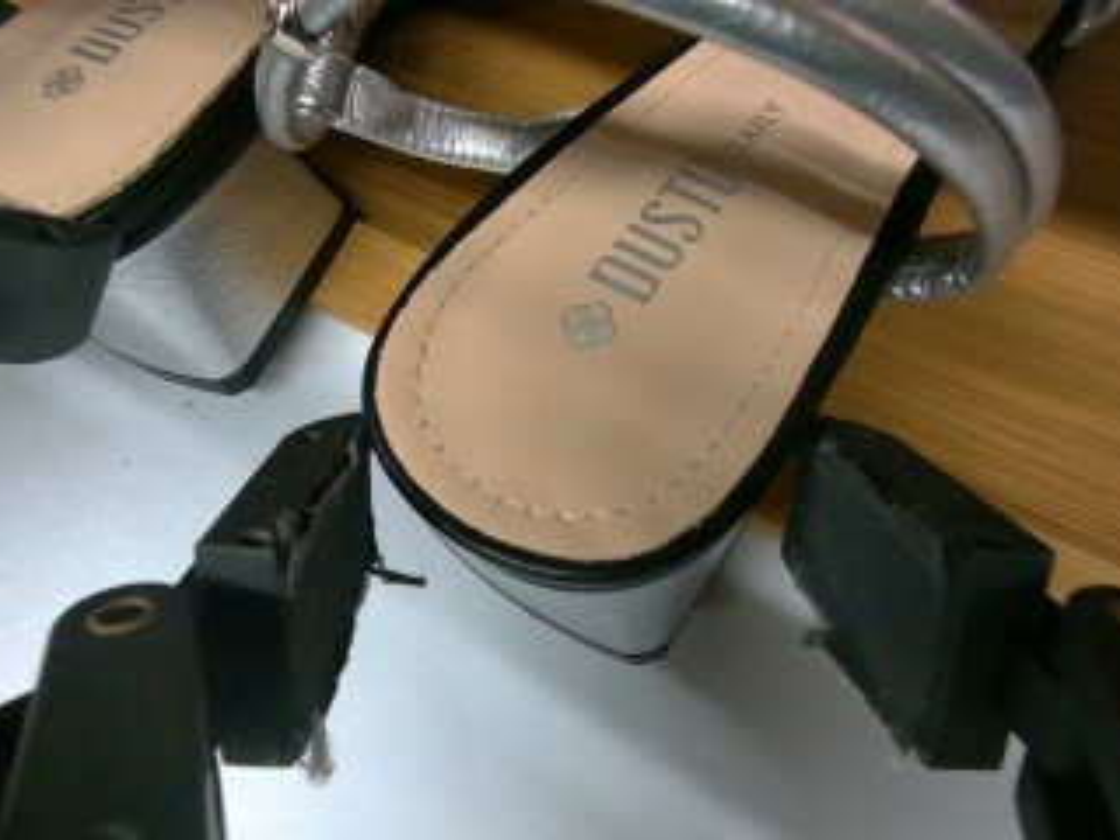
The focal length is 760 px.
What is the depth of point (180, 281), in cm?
13.6
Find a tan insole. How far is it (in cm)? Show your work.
Pixel: (603, 341)
Endpoints: (501, 205), (784, 403)
Span in pixels = √((784 - 501)² + (403 - 205)²) = 345 px
Actual span ≈ 4.6 cm
Depth = focal length × actual span / span in pixels = 760 × 4.6 / 345 = 10.1 cm
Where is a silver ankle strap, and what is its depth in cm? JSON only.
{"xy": [908, 61], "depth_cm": 7.6}
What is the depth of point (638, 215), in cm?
10.2
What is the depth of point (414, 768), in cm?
13.9
